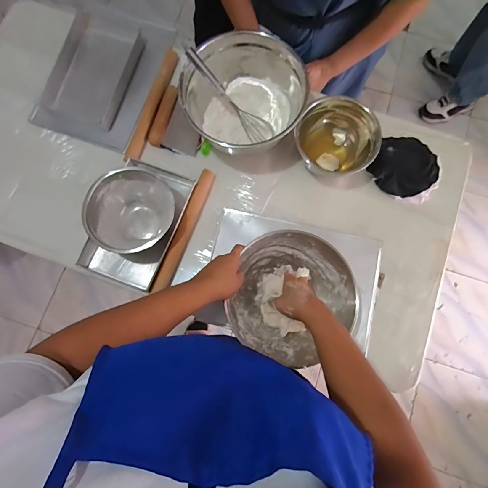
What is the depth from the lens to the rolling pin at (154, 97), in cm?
74.6
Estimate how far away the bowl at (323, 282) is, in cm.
60.5
